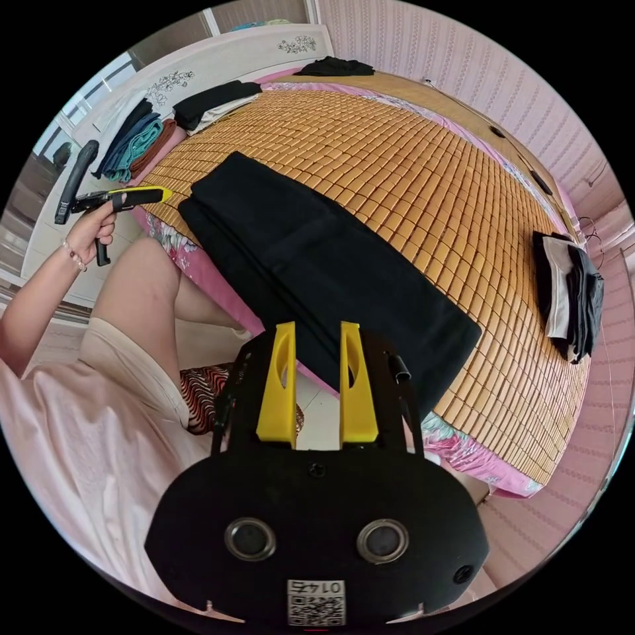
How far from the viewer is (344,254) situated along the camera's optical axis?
9.80 inches

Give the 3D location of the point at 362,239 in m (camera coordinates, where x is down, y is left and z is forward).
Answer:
(-0.127, -0.065, 0.255)

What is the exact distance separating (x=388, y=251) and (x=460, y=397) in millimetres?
253

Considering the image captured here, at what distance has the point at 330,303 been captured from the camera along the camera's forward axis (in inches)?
9.33

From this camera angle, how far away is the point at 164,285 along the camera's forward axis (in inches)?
12.29

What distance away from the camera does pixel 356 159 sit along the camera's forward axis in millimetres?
307

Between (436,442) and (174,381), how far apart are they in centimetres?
44.8

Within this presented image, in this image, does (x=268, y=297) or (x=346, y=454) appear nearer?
(x=346, y=454)

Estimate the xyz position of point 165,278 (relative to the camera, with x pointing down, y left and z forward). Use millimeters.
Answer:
(-103, 339, 320)

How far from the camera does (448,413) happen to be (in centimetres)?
22.4

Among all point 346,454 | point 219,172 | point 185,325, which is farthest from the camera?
point 185,325

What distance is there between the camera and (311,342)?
239 millimetres

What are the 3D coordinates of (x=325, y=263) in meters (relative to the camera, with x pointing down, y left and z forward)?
(-0.083, -0.008, 0.245)

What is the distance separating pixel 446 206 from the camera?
0.892ft

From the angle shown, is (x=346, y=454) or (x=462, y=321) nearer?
(x=346, y=454)

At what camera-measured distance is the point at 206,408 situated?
1.018ft

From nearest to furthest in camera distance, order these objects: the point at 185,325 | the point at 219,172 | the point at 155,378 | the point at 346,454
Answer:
the point at 346,454 → the point at 155,378 → the point at 219,172 → the point at 185,325

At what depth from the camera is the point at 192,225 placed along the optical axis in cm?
26.1

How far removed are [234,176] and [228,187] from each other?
0.031 m

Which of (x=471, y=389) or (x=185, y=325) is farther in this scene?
(x=185, y=325)

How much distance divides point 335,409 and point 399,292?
65.5 cm

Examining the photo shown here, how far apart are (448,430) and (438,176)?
20.17 inches
